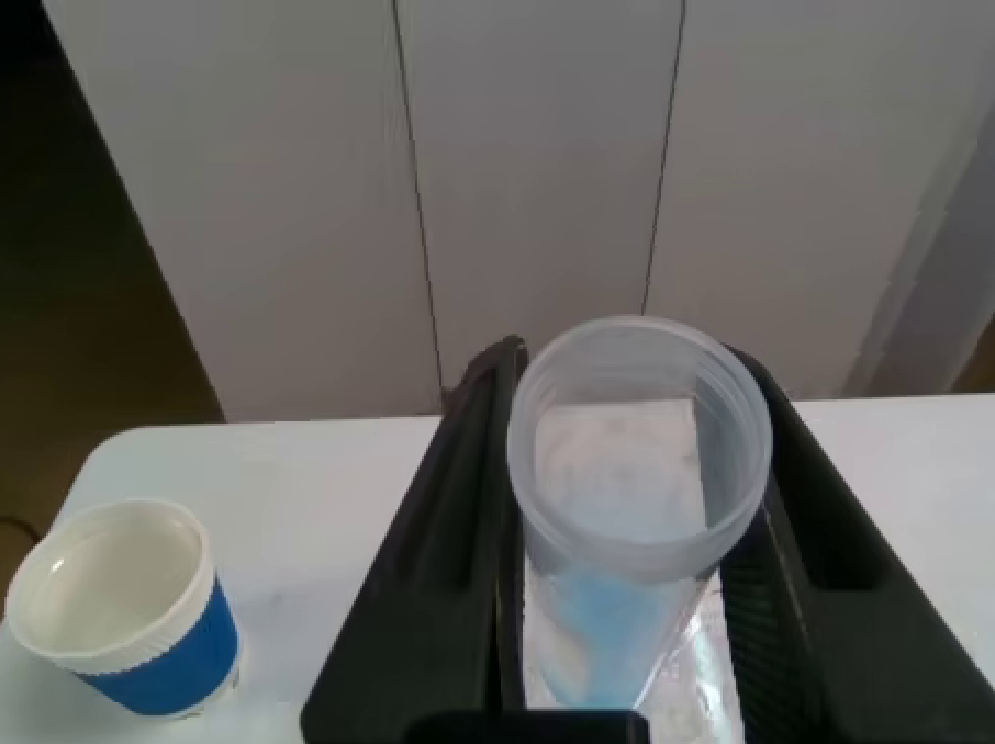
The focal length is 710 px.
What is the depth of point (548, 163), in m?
1.115
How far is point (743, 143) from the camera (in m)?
1.013
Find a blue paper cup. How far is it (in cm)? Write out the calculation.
Pixel: (119, 604)
Opposite edges: (86, 510), (149, 713)
Size in the image = √((149 - 86)² + (713 - 510)²) = 213 px
Real size ≈ 9.7 cm
Depth = focal length · real size / size in the image = 710 · 9.7 / 213 = 32.3 cm
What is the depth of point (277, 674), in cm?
35.4
